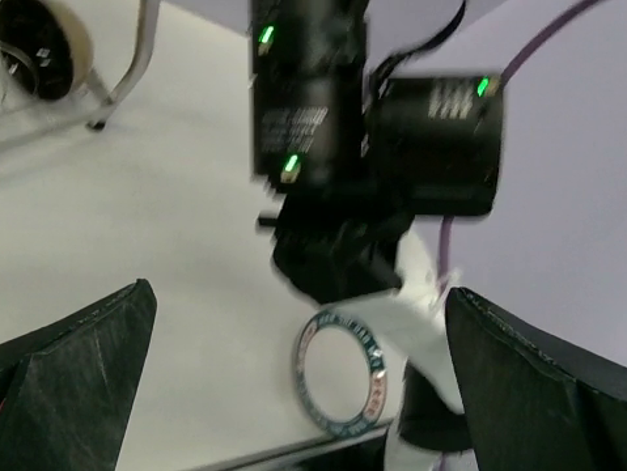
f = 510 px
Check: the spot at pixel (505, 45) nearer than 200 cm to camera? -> yes
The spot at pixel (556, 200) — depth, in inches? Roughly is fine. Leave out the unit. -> 34
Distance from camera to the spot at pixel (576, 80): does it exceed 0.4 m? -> yes
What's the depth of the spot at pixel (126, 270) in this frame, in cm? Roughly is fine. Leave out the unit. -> 63
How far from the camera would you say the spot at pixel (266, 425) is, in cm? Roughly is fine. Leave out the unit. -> 70
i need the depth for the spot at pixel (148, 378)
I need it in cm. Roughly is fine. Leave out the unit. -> 61
